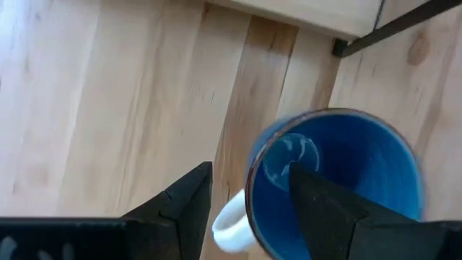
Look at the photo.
After releasing the mug located at 350,148, which way in the camera image should the wrist move to get to the handle located at 233,235, left or right?
Left.
Splitting the image with a vertical line between the mug located at 350,148 and the handle located at 233,235, is the mug located at 350,148 in the right or left part?
Right.
Trimming the image from the top edge downward, which of the handle located at 233,235 or the mug located at 350,148 stays visible longer?
The handle.
